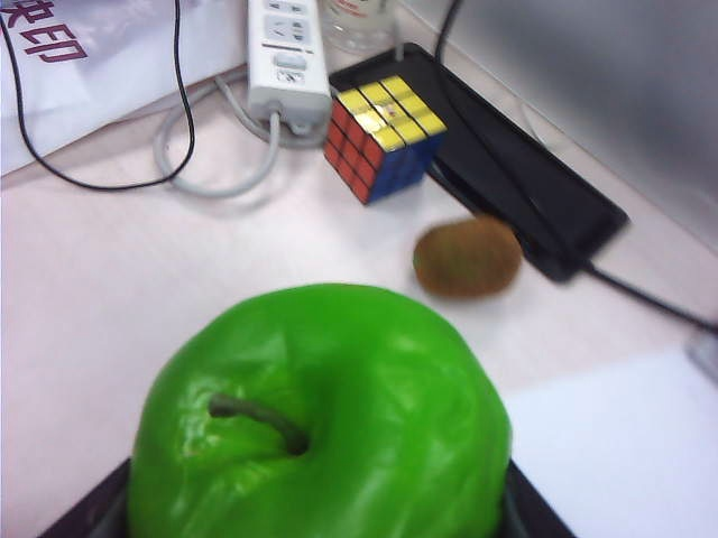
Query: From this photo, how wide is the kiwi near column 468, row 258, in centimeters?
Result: approx. 7 cm
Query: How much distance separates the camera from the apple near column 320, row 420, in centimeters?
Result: approx. 9 cm
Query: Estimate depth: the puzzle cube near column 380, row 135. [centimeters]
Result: approx. 33 cm
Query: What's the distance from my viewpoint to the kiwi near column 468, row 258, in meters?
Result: approx. 0.30 m
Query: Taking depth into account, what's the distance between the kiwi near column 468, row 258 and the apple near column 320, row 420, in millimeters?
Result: approx. 230 mm
